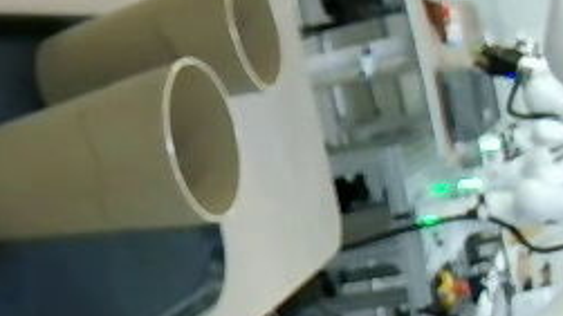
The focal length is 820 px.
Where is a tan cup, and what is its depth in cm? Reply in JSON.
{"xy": [137, 153], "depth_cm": 39.1}
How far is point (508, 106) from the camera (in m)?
2.31
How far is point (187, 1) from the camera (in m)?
0.51
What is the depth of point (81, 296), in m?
0.56
